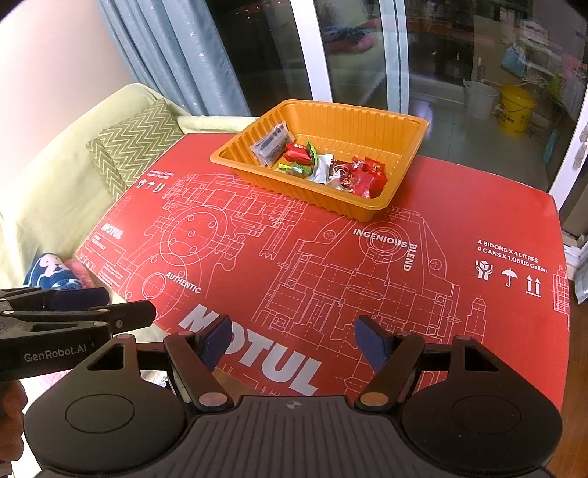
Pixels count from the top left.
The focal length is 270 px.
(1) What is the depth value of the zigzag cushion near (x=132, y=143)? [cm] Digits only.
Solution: 91.4
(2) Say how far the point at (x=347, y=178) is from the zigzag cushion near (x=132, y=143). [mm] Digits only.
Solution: 973
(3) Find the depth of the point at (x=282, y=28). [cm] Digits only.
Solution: 99.8
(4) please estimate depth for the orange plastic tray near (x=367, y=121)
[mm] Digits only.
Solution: 394
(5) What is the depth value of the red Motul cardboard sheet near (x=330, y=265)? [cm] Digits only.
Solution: 31.1
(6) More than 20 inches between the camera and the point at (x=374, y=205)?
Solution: no
